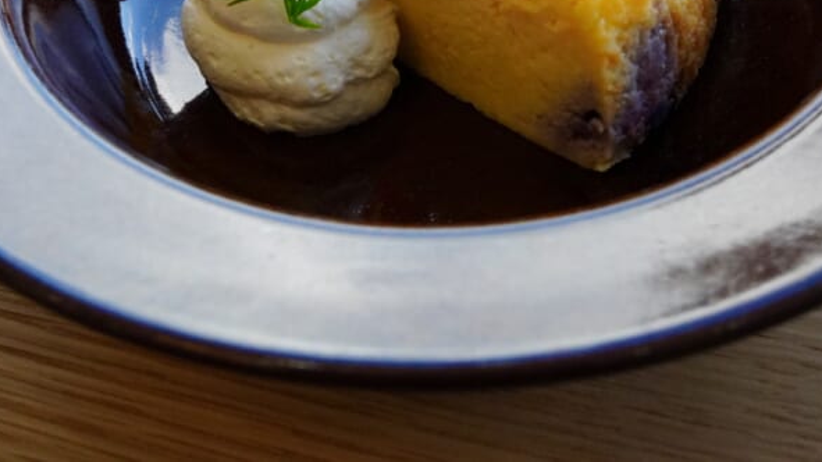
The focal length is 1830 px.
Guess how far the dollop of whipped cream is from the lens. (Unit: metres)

Around 0.345 metres.

